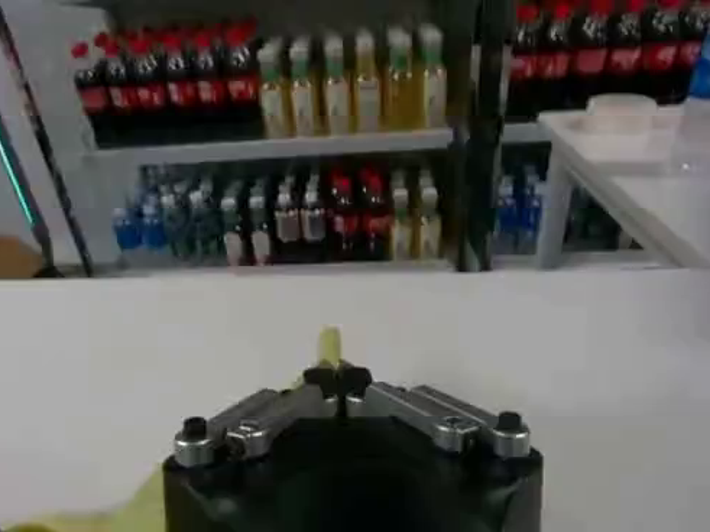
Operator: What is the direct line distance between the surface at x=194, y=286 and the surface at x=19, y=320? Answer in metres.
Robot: 0.159 m
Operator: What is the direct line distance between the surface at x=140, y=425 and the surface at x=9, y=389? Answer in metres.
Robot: 0.122 m
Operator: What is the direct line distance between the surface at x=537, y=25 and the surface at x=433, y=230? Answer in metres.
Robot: 0.485 m
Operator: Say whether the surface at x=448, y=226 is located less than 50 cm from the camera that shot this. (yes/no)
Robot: no
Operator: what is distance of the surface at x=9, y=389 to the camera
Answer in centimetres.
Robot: 33.6 cm
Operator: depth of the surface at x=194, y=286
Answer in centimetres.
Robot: 44.9 cm
